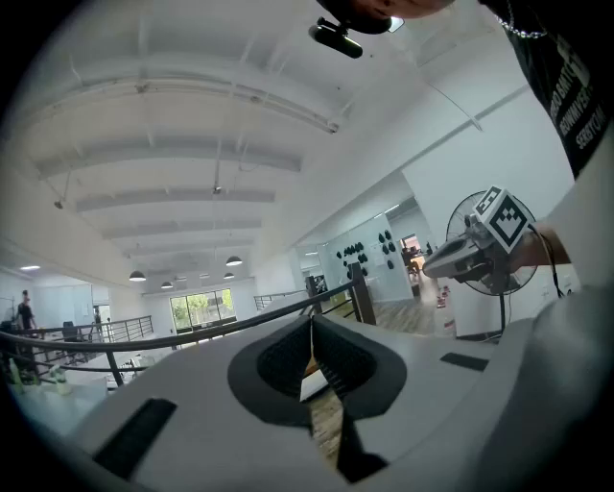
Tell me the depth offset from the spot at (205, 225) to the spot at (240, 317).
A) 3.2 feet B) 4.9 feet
B
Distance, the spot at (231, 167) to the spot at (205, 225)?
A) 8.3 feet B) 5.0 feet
A
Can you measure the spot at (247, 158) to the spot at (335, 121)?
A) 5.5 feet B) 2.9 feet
A
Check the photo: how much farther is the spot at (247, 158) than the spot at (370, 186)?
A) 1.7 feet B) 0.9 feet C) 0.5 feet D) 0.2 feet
A
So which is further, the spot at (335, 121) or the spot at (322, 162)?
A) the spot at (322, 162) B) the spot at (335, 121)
A
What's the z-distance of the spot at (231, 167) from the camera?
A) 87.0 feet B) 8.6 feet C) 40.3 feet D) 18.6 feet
B
